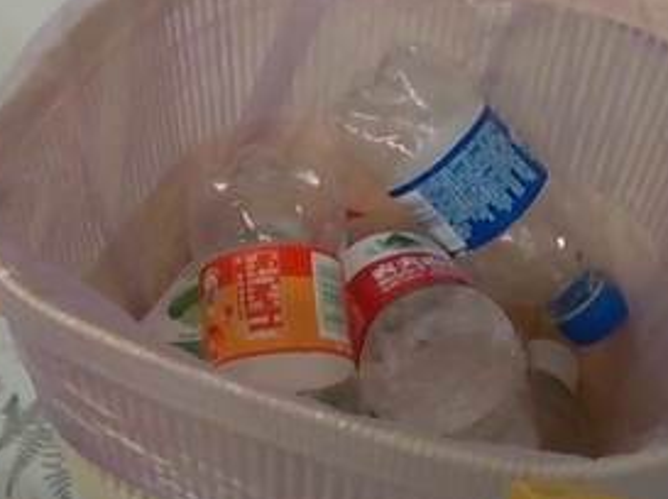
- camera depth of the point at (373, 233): 439 mm
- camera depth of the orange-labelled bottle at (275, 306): 353 mm
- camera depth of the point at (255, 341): 349 mm
